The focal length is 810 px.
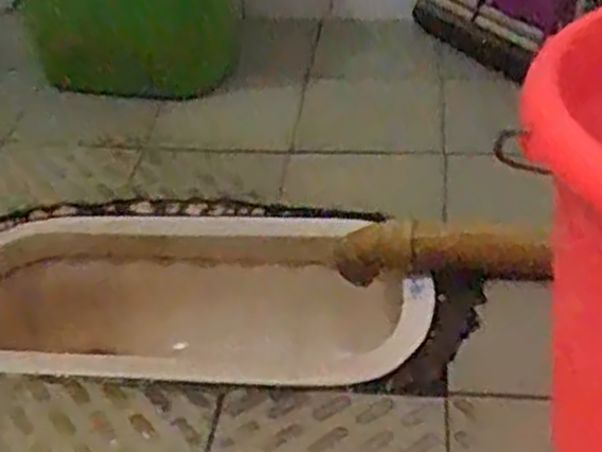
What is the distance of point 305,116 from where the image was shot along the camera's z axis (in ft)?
4.05

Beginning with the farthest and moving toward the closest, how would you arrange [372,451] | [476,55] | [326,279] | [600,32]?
[476,55] → [326,279] → [372,451] → [600,32]

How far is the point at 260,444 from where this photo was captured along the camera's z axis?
27.64 inches

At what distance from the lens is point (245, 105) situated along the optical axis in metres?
1.18

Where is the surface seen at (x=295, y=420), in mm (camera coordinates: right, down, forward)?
(-5, 172, 720)

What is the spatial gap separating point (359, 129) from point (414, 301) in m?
0.58

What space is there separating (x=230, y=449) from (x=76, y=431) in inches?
5.57

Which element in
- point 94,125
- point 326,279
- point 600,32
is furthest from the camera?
point 94,125

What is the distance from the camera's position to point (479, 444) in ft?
2.27

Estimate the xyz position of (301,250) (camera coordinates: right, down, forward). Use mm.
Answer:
(1, 30, 980)

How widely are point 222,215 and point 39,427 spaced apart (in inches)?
14.16

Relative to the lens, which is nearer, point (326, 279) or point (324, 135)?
point (326, 279)

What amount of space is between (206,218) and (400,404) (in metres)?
0.38

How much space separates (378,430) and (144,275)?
43.6 cm

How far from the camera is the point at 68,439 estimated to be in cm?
71.2

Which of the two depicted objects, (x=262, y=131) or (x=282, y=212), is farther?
(x=262, y=131)

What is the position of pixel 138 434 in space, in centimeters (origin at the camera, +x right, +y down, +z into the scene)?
(-14.3, 18.4, 71.1)

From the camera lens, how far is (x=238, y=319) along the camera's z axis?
100.4 centimetres

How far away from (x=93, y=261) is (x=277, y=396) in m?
0.38

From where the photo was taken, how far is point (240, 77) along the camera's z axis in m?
1.16

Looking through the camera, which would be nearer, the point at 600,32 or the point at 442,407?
the point at 600,32

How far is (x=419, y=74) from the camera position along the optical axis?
1370 millimetres

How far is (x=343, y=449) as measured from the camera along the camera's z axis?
0.69 m
